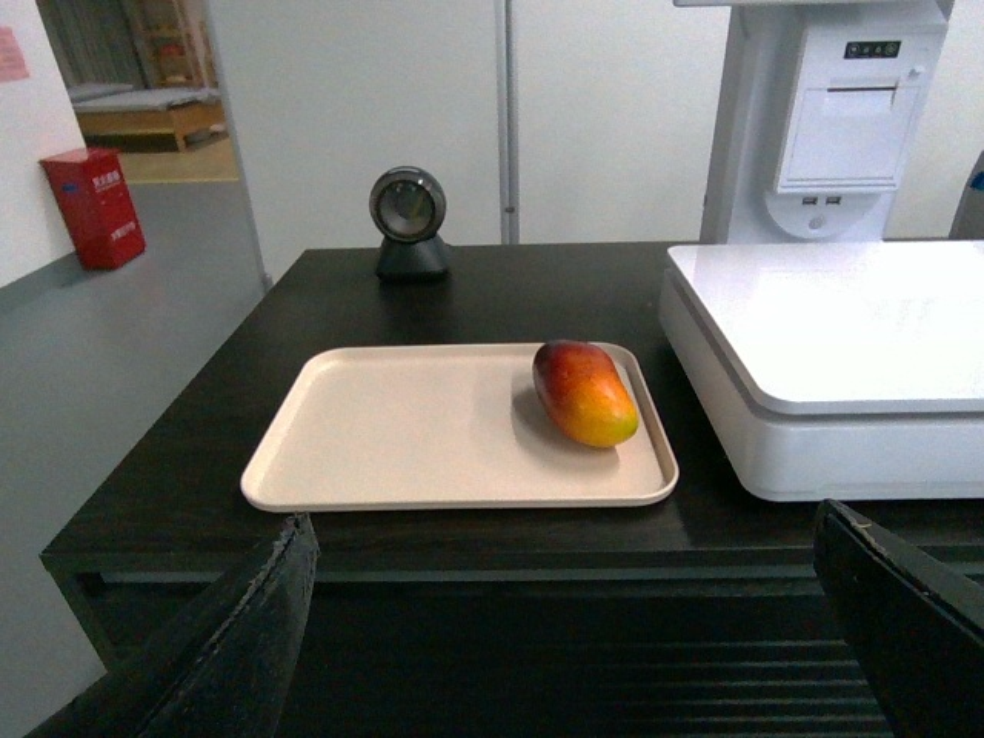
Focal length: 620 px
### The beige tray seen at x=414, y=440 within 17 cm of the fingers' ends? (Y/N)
N.

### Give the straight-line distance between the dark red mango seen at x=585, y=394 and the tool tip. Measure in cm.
34.5

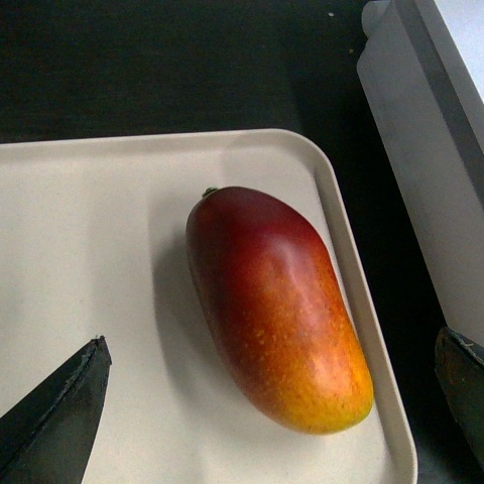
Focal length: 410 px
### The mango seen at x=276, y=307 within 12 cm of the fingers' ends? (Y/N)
Y.

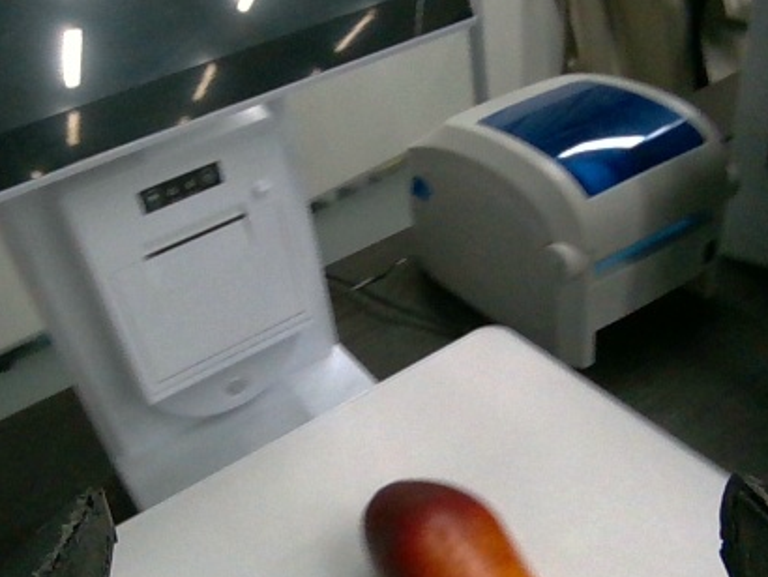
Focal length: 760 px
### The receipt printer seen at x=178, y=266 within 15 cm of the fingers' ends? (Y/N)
N.

